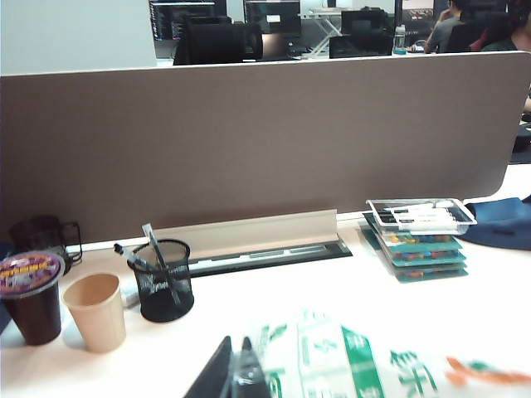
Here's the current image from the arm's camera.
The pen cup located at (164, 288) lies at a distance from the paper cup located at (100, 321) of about 10 cm.
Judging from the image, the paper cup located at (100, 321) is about 11 cm long.
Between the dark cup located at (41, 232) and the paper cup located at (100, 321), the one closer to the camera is the paper cup.
